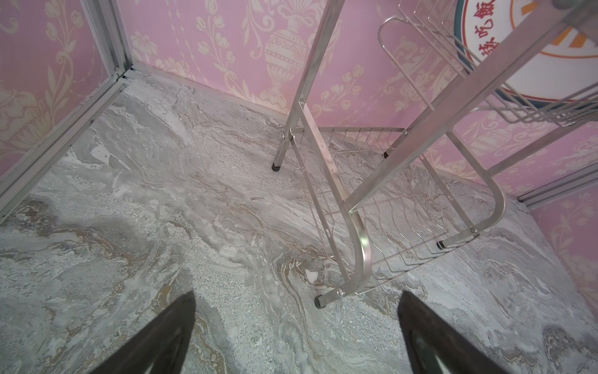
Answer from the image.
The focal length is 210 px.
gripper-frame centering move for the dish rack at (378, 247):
Right 15.8 cm and down 18.9 cm.
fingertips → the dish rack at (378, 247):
34.4 cm.
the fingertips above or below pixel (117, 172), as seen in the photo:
Below.
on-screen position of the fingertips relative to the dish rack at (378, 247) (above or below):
Below.
